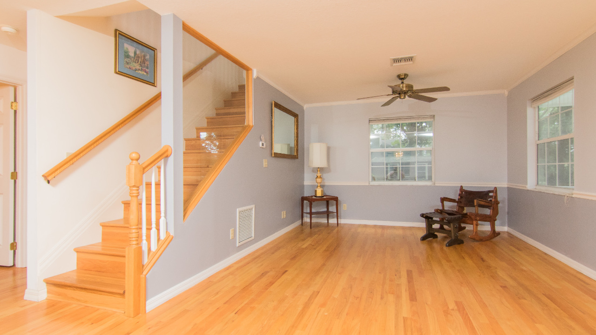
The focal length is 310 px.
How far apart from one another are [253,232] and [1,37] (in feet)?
10.3

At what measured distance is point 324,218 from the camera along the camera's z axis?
582cm

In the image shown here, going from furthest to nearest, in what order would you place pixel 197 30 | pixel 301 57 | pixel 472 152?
pixel 472 152 → pixel 301 57 → pixel 197 30

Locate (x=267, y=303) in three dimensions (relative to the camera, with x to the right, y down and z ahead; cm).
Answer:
(-23, 102, 231)

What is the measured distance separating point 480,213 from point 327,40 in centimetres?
375

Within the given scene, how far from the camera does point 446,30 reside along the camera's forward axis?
110 inches

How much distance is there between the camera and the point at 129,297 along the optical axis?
2.06m

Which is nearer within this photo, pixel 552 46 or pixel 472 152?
pixel 552 46

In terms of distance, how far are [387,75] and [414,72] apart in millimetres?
342

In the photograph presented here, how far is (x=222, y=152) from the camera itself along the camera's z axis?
10.9ft

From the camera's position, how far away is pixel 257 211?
13.1 ft

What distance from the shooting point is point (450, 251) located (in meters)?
3.77

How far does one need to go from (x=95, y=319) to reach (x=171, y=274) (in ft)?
1.78

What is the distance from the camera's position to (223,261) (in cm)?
316

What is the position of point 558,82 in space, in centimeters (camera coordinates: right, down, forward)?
(284, -93, 336)

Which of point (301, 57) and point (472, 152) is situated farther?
point (472, 152)

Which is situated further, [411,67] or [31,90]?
[411,67]

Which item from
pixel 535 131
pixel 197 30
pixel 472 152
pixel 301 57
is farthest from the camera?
pixel 472 152

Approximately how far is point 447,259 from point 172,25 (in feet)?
11.7

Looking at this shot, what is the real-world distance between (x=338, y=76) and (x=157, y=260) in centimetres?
311

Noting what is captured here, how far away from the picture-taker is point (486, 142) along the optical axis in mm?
4984

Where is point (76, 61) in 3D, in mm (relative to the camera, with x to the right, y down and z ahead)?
(-1931, -926, 2678)

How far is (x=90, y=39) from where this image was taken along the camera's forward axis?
281cm
